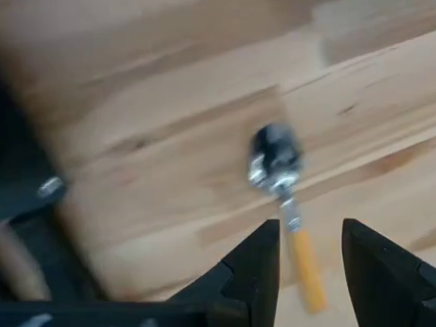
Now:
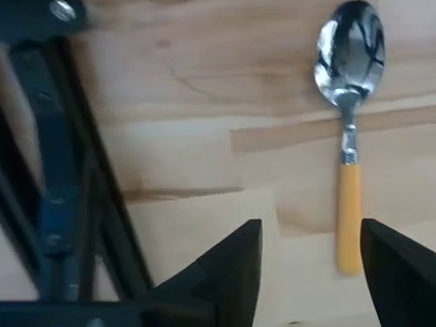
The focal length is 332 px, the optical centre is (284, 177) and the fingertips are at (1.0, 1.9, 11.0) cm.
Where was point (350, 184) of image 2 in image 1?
[300, 243]
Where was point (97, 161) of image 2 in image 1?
[90, 284]
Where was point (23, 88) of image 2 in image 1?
[27, 248]
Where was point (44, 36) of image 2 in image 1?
[38, 206]
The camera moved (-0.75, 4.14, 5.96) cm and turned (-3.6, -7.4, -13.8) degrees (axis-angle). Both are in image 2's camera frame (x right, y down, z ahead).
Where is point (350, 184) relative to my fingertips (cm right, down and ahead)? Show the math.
Match in image 1: (300, 243)
Lens distortion: small
Corrected for the turn = (300, 243) rotated by (3.6, 7.4, 13.8) degrees = (329, 229)
Parallax in y = 229 − 184 = 45 px
Pixels from centre = 229 − 177 = 52 px
Depth = (focal length × move down − pixels from centre × move ahead) ÷ parallax = (332 × 4.14 − 52 × 5.96) ÷ 45 = (1374.48 − 309.92) ÷ 45 = 1064.56 ÷ 45 = 23.7 cm
Right of the camera = (x − centre x) × depth ÷ focal length = (350 − 284) × 23.7 ÷ 332 = 4.7 cm
Down from the camera = (y − centre y) × depth ÷ focal length = (184 − 177) × 23.7 ÷ 332 = 0.5 cm
Offset = (right, down, depth) − fingertips = (4.7, 0.5, 23.7) − (1.0, 1.9, 11.0) = (3.7, -1.4, 12.7) cm
Would closing now pinch that exact spot? no
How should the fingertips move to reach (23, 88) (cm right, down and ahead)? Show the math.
Match in image 1: (27, 248)
Lens distortion: small
Corrected for the turn = (27, 248) rotated by (3.6, 7.4, 13.8) degrees = (85, 169)
Parallax in y = 169 − 88 = 81 px
Pixels from centre = 169 − 177 = -8 px
Depth = (focal length × move down − pixels from centre × move ahead) ÷ parallax = (332 × 4.14 − (-8) × 5.96) ÷ 81 = (1374.48 − (-47.68)) ÷ 81 = 1422.16 ÷ 81 = 17.6 cm
Right of the camera ≈ -14.1 cm
Down from the camera ≈ -4.8 cm
Offset = (right, down, depth) − fingertips = (-14.1, -4.8, 17.6) − (1.0, 1.9, 11.0) = (-15.1, -6.7, 6.6) cm
Would closing now pinch that exact spot? no
